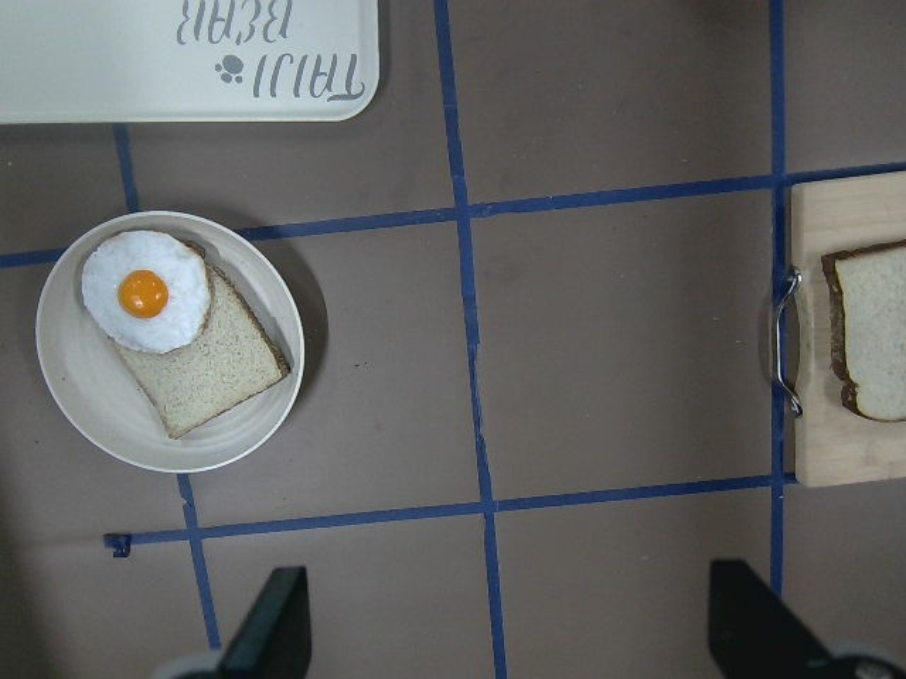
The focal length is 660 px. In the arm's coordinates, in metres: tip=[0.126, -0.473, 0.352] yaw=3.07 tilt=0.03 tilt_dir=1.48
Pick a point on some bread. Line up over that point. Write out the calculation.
Bread: pixel (867, 276)
Where the gripper would land: (472, 349)
Offset right in the picture ≈ 0.286 m
Offset up in the picture ≈ 0.052 m
Picture right, in the arm's axes = (cos(yaw), sin(yaw)) = (cos(3.07), sin(3.07)) = (-0.997, 0.072)
Picture up, in the arm's axes = (-sin(yaw), cos(yaw)) = (-0.072, -0.997)
Move = offset right * picture right + offset up * picture up = 0.286 * (-0.997, 0.072) + 0.052 * (-0.072, -0.997) = (-0.289, -0.031) m
New position = tip + move = (0.126, -0.473) + (-0.289, -0.031) = (-0.163, -0.504) m
Length of the move = sqrt((-0.289)^2 + (-0.031)^2) = 0.291 m
Lined up to begin with (within 0.02 m)? 0.291 >= 0.02, so no
